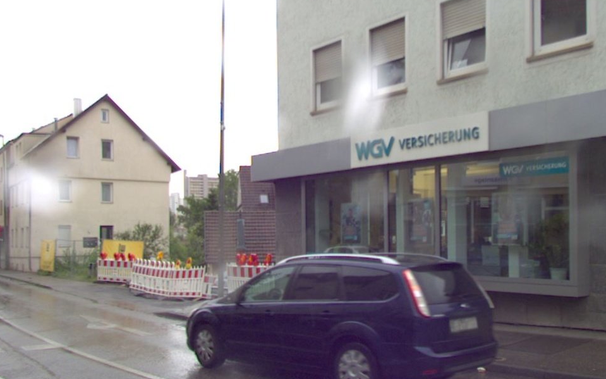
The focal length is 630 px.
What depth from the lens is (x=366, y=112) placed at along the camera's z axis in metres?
13.9

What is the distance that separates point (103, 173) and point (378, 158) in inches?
1330

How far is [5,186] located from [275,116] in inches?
1617

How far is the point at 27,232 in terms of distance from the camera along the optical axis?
4165cm

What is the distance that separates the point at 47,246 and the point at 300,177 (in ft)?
87.3

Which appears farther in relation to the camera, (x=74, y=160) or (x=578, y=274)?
(x=74, y=160)

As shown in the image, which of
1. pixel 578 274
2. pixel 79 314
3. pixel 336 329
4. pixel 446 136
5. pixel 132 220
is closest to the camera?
pixel 336 329

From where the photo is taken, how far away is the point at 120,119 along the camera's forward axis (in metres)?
43.9

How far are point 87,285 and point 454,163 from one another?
2104 centimetres

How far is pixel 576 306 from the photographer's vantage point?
10.1m

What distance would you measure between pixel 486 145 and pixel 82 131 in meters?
36.4

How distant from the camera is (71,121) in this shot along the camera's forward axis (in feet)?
168

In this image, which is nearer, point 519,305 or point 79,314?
point 519,305

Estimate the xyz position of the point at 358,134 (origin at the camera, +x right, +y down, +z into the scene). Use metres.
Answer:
(1.22, -1.16, 14.06)

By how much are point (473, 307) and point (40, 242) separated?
39.1 meters

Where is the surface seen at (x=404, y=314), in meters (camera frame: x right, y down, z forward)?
(1.00, 1.20, 6.22)

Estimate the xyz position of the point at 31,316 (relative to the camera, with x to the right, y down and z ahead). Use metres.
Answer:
(-17.39, 7.90, 39.41)

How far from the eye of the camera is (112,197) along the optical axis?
43205mm

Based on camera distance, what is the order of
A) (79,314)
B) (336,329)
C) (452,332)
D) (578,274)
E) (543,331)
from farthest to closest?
1. (79,314)
2. (578,274)
3. (336,329)
4. (543,331)
5. (452,332)

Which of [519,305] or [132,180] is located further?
[132,180]

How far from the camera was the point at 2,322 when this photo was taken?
14.2 m

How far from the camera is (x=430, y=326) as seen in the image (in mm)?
5998

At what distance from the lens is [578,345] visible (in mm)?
9627
